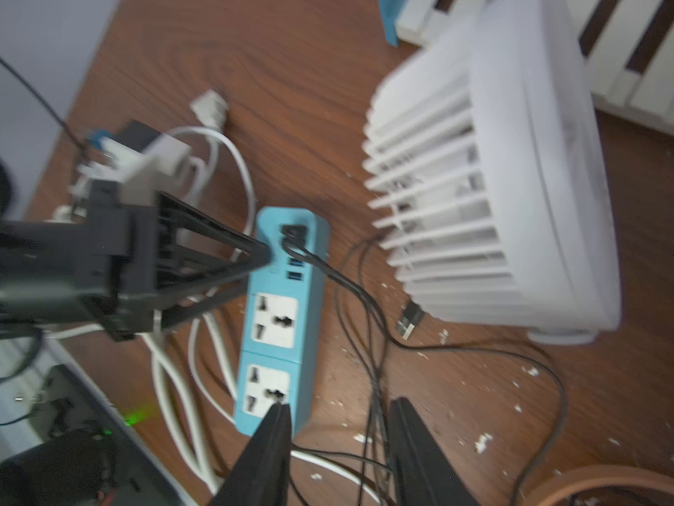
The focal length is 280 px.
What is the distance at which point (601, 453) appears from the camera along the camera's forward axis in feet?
0.578

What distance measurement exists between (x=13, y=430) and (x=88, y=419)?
14.0 cm

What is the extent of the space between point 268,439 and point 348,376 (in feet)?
0.500

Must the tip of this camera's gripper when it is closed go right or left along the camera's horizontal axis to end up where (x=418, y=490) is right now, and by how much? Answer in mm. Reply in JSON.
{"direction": "right", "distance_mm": 18}

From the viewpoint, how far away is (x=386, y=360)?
21.0 centimetres

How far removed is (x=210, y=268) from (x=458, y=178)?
15.0 centimetres

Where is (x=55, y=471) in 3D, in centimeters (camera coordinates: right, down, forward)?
(-23.2, 16.7, 22.0)

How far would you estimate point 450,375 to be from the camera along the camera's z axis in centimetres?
19.9

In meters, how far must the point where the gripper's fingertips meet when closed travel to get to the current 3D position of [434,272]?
0.060

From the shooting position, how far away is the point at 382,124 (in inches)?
4.33

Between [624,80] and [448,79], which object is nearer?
[448,79]

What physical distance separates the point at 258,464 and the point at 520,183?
0.093 metres

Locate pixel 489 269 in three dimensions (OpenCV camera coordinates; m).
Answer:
(0.049, 0.005, 0.094)

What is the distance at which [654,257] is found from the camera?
0.176m

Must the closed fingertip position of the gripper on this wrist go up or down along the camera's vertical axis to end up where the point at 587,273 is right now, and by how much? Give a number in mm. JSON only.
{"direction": "up", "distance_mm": 46}

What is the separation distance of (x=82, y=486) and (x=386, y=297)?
0.983ft

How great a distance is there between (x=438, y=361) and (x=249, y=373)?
5.36 inches

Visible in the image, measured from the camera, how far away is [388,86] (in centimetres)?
11.0

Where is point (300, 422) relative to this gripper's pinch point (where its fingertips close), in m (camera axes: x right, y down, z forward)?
(-0.027, 0.064, 0.111)

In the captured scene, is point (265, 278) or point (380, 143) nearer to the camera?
point (380, 143)

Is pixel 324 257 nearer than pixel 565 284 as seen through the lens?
No

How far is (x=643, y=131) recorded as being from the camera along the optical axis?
7.14 inches

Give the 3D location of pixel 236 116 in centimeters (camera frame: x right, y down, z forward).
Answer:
(-9.5, -12.0, 26.3)

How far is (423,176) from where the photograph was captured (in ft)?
0.333

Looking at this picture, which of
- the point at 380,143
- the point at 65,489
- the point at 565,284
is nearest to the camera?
the point at 565,284

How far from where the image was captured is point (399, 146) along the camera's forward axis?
0.104 metres

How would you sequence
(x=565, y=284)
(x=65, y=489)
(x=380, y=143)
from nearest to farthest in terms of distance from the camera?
(x=565, y=284), (x=380, y=143), (x=65, y=489)
